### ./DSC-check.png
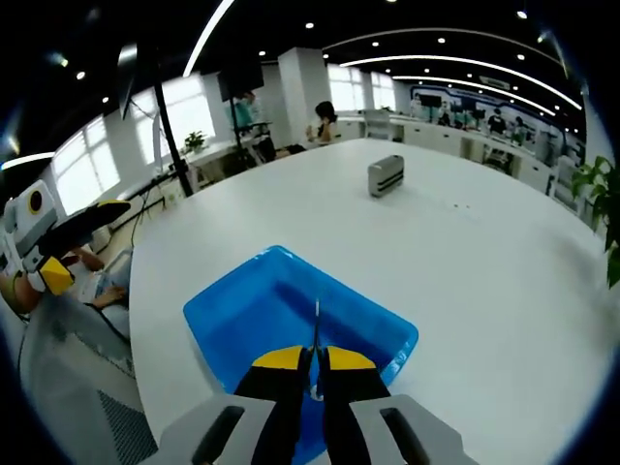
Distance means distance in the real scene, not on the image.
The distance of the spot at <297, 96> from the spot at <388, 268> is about 404.3 cm.
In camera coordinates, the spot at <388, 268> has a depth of 24.0 cm.
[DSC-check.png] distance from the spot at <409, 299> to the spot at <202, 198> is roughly 60.3 cm
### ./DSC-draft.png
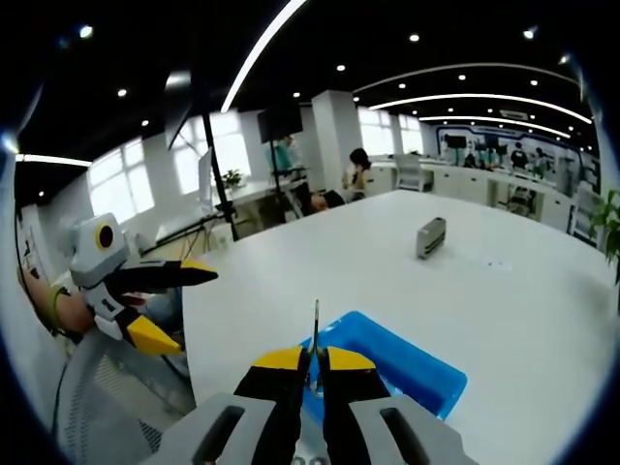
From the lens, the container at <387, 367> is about 20.3 cm away.
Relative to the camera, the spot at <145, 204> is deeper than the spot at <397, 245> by 245.4 cm.
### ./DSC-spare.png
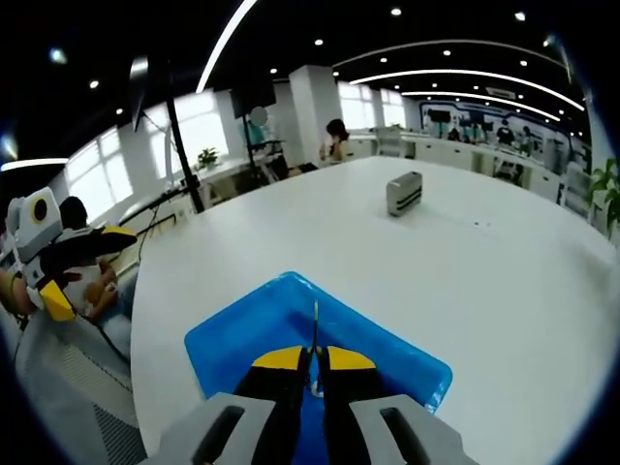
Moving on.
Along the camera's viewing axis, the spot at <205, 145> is 327.1 cm out.
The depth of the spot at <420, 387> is 10.0 cm.
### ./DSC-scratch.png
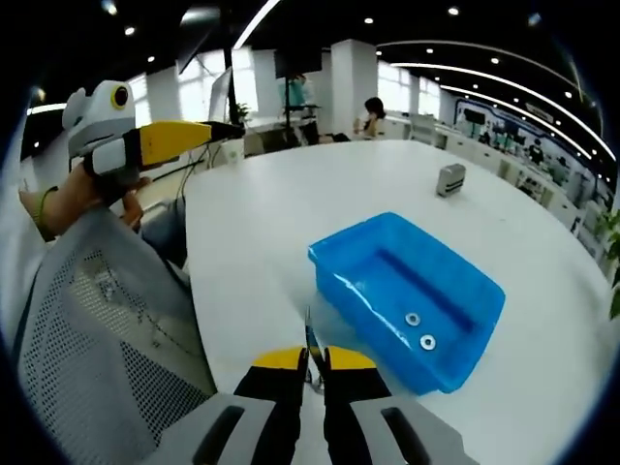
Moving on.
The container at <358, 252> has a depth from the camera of 22.2 cm.
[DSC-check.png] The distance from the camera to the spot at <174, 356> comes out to 16.7 cm.
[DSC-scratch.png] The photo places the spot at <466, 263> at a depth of 15.8 cm.
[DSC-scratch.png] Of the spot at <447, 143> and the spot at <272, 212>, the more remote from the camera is the spot at <447, 143>.
